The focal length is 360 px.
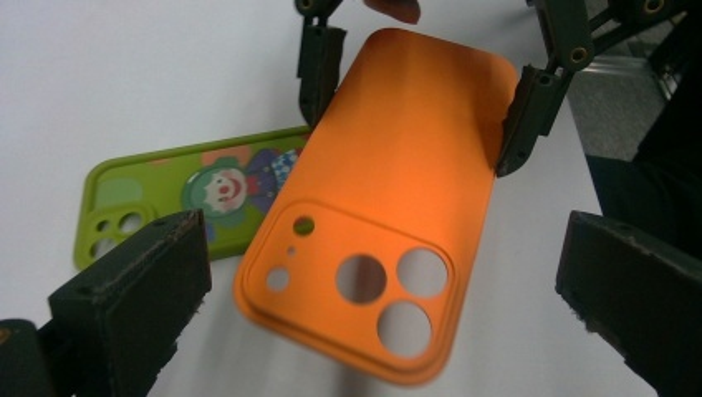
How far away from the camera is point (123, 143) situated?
23.7 cm

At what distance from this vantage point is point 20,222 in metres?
0.205

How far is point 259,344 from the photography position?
0.574 ft

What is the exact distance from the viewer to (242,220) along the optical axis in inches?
7.78

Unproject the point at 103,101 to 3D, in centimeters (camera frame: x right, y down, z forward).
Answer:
(-17.7, -6.9, 25.5)

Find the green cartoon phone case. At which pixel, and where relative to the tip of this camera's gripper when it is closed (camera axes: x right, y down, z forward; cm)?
[191, 194], offset (-10.1, -1.0, 9.2)

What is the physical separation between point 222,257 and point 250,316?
8.7 cm

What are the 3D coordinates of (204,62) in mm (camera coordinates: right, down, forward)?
(-114, -107, 279)

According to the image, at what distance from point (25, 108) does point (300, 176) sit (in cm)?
24.0

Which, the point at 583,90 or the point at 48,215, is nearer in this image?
the point at 48,215

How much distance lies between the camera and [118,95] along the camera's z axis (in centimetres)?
25.9

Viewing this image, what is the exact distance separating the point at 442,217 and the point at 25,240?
227 millimetres

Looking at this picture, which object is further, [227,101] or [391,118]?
[227,101]

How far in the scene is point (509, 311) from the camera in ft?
0.615

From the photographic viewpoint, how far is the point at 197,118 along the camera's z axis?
0.818 ft

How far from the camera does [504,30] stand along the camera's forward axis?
0.308m

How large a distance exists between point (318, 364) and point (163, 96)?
0.701 ft

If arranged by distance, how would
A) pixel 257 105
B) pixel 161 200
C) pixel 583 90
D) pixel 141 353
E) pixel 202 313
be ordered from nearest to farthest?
pixel 141 353 < pixel 202 313 < pixel 161 200 < pixel 257 105 < pixel 583 90
